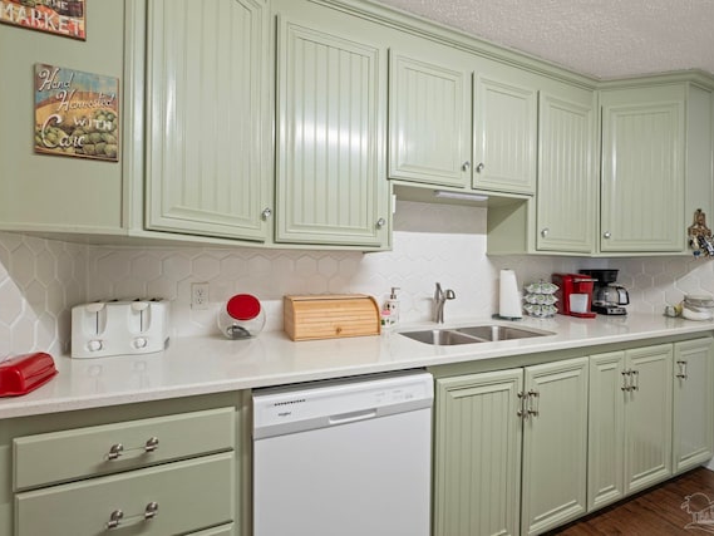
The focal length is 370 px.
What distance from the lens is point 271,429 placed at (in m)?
1.10

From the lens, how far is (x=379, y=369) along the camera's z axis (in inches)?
50.4

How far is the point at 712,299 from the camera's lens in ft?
7.62

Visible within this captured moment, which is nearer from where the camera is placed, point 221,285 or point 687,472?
point 221,285

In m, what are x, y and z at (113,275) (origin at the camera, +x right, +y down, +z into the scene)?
(-1.01, 0.03, 1.52)

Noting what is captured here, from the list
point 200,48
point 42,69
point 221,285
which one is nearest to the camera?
point 42,69

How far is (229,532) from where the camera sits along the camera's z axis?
1.09m

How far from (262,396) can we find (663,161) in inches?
103

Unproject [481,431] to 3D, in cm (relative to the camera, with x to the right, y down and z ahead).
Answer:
(49, 65, 149)

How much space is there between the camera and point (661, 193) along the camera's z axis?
7.42 ft

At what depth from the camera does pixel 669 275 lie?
2564 millimetres

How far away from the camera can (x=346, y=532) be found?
1.21 m

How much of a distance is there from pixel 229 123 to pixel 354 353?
0.94 m

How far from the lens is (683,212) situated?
88.3 inches

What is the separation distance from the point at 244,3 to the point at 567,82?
184cm

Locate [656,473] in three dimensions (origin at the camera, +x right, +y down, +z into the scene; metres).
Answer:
(1.61, 1.11, 2.03)

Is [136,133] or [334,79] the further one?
[334,79]

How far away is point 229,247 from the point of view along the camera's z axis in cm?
170

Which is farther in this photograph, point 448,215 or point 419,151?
point 448,215

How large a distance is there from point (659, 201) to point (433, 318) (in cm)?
153

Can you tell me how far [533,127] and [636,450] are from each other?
177 centimetres

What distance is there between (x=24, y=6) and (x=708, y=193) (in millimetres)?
3350

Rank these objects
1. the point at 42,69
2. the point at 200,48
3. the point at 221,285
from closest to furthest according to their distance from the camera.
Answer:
the point at 42,69 < the point at 200,48 < the point at 221,285
